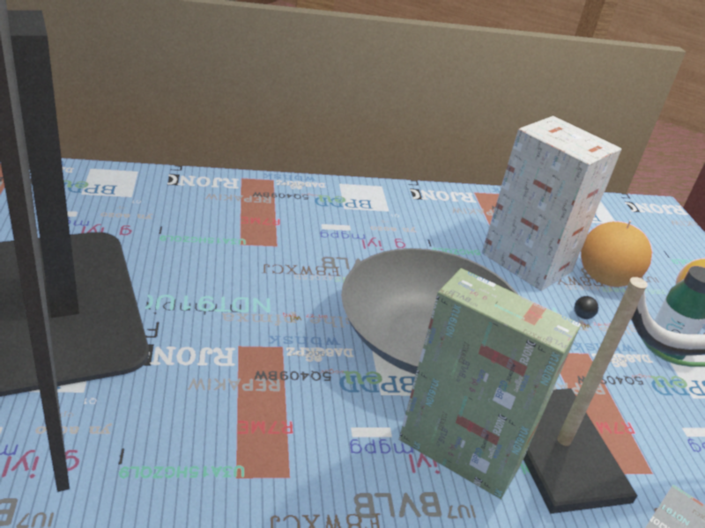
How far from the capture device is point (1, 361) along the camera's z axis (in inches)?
24.57

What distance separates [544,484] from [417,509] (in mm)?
110

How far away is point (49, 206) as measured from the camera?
60.7 cm

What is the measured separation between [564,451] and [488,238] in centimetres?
31.1

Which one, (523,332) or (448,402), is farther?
(448,402)

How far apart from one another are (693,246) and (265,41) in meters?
0.648

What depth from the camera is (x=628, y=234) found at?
32.42 inches

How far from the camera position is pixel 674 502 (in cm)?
58.7

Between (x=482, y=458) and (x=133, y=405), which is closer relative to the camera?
(x=482, y=458)

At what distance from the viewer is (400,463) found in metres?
0.607

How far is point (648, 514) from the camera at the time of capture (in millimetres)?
600

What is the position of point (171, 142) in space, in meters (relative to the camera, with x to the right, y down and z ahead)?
(-0.270, -0.182, 1.071)

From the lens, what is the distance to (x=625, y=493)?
595mm

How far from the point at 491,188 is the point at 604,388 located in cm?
38.5

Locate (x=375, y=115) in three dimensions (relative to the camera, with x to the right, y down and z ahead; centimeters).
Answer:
(3.5, -22.4, 108.3)

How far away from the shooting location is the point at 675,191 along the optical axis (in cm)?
298.3

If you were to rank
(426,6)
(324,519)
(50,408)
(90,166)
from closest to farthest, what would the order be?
(50,408) < (324,519) < (90,166) < (426,6)
